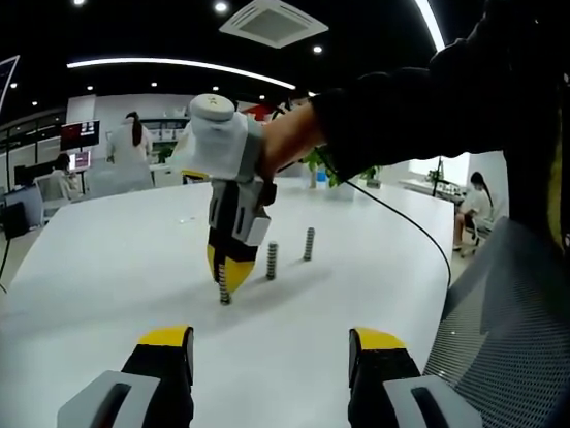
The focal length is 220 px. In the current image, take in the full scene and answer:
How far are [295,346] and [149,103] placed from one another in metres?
6.123

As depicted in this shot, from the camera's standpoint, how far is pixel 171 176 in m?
2.634

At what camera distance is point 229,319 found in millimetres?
221

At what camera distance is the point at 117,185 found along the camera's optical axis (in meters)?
0.980

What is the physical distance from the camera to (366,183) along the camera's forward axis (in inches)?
59.26

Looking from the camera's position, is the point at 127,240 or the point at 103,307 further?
the point at 127,240

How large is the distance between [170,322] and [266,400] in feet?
0.456

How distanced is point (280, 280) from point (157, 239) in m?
0.288

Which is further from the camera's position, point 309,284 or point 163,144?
point 163,144

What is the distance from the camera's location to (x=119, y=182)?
3.263 feet

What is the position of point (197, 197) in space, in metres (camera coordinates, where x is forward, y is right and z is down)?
(0.801, -0.338, -0.065)

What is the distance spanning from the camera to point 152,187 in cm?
122.3

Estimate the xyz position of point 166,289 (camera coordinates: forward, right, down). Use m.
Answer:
(0.255, -0.162, 0.102)

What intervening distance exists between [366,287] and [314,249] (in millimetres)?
147

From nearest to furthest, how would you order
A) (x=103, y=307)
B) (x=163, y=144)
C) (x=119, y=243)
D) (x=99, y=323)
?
(x=99, y=323) → (x=103, y=307) → (x=119, y=243) → (x=163, y=144)

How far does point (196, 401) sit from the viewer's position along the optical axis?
0.116 meters

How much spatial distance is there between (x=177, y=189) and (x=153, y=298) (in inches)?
32.90

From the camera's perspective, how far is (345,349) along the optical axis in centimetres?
18.8

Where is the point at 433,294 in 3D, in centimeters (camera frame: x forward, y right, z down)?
(28.1, 24.6, 12.6)

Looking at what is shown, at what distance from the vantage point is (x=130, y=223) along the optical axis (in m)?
0.484

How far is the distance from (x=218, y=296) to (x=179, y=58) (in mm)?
4132

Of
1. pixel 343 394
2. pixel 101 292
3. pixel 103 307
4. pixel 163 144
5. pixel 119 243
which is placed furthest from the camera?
pixel 163 144

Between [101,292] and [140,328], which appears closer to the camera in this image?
[140,328]
